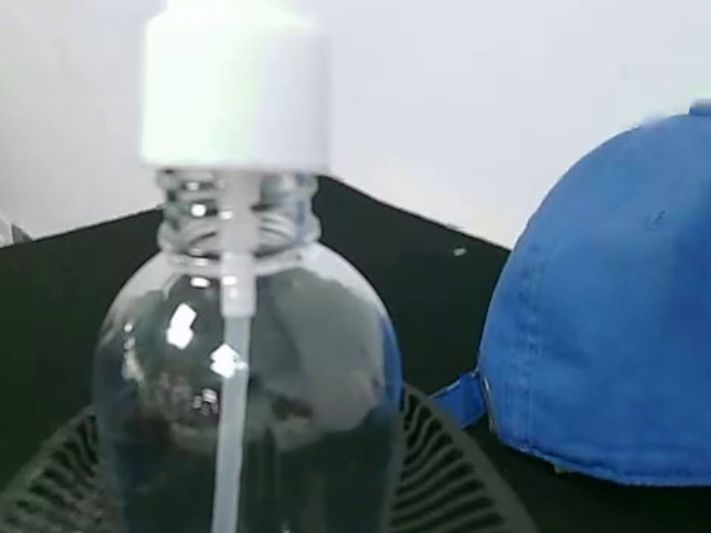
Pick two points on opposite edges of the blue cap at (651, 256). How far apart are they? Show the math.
Actual size ≈ 12.3 cm
Edges: (606, 479), (680, 116)
Apparent size = sqrt((680 - 606)^2 + (479 - 116)^2) = 370 px
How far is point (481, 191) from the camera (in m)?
0.457
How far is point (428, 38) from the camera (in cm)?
46.9
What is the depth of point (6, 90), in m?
1.068
